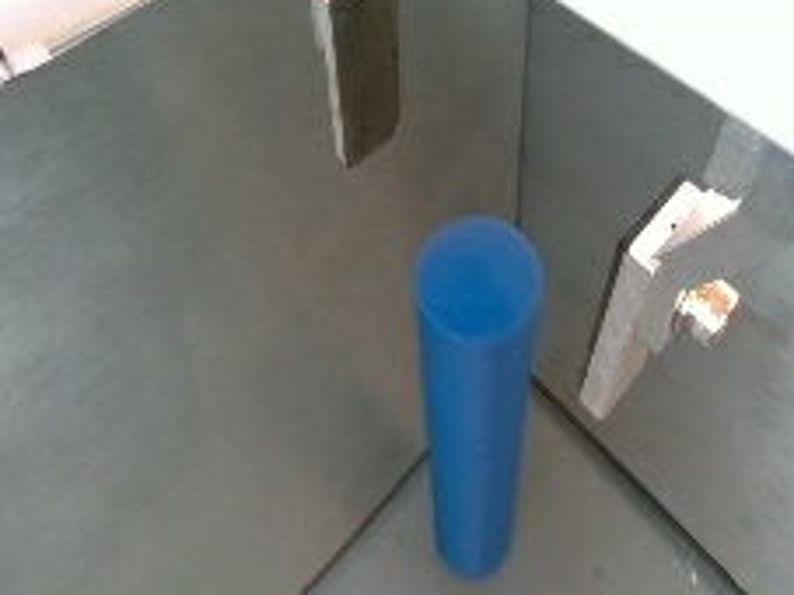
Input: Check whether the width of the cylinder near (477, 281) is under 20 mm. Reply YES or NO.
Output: NO
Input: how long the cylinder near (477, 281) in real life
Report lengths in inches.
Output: 5.8 in end to end.
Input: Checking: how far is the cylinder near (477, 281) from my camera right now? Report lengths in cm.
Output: The cylinder near (477, 281) sits about 17.1 cm away.
